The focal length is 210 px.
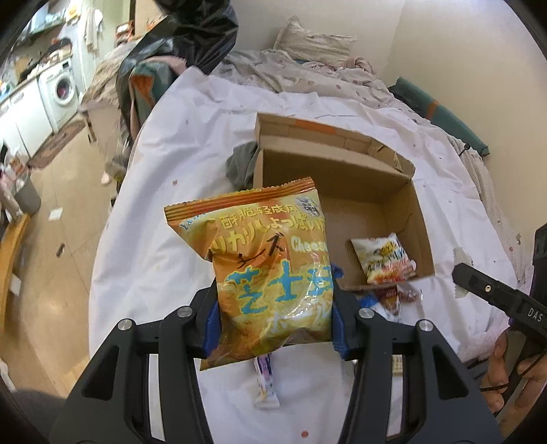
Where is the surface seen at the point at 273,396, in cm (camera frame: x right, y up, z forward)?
(-0.1, -21.6, 18.9)

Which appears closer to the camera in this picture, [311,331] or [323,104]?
[311,331]

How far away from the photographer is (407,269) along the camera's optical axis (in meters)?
0.294

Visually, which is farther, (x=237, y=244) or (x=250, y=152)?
(x=250, y=152)

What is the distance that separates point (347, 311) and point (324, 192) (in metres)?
0.313

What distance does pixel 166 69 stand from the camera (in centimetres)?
37.0

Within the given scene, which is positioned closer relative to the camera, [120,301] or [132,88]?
[120,301]

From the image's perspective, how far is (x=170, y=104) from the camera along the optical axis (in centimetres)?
39.7

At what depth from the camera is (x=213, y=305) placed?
0.267 feet

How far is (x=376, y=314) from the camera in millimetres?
73

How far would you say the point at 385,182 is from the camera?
33.9cm

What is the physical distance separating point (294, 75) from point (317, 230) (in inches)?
39.55

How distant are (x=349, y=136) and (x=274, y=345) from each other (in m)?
0.482

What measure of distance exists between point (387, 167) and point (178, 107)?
0.476 meters

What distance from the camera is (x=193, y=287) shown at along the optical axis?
0.270 meters

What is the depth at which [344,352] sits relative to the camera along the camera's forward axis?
6.1 cm

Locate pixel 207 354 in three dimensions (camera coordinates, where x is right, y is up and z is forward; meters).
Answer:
(-0.025, -0.050, 0.063)

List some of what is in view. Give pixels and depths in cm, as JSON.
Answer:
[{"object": "slim white stick pack", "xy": [265, 383], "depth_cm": 19.7}, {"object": "yellow cheese-snack bag", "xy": [267, 270], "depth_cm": 8.5}]
